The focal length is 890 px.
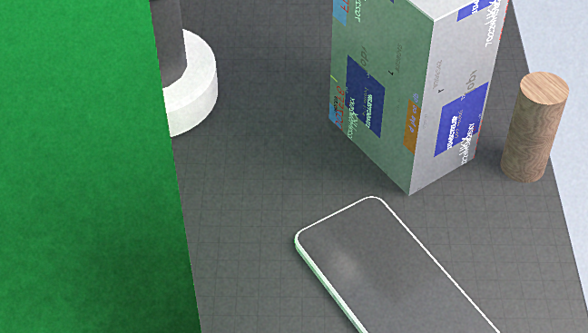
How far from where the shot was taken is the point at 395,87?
0.60 meters

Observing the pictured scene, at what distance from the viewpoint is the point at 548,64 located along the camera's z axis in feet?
6.31

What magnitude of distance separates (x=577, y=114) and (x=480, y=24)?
4.410ft

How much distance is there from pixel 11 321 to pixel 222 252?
0.24 meters

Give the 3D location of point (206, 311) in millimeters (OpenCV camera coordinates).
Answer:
(-58, 96, 591)

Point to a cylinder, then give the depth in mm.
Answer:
(534, 126), 618 mm

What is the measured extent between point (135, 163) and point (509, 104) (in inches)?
16.41

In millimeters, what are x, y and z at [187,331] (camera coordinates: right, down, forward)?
(-59, 91, 492)

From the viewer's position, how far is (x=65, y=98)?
33.0 cm

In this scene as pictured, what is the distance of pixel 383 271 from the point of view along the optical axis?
0.60 meters

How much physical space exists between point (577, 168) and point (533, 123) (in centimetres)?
117.9

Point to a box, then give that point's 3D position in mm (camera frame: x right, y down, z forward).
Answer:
(413,51), at (75, -73, 562)

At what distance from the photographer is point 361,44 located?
2.004 feet

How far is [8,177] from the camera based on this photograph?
1.112ft

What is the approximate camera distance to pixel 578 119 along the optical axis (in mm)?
1817

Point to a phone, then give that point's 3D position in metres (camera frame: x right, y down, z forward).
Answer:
(398, 291), at (0.069, 0.083, 0.591)

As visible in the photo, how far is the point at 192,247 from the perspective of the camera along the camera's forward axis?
0.62 m
